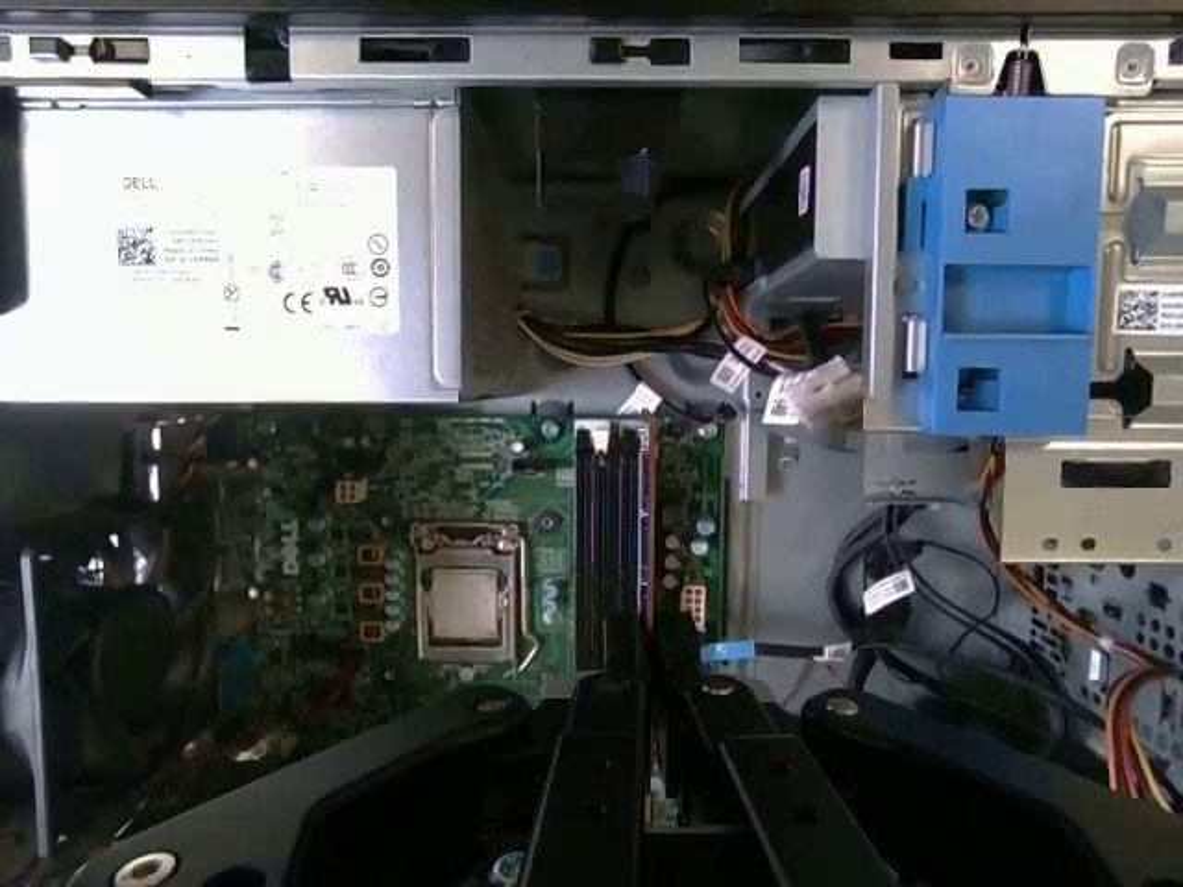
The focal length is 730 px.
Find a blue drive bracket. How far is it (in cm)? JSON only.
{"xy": [1004, 211], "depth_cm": 17.8}
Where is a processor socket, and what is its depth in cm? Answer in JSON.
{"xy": [470, 564], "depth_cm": 34.0}
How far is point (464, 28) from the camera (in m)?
0.176
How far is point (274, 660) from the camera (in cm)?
35.0
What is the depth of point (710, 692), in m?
0.120
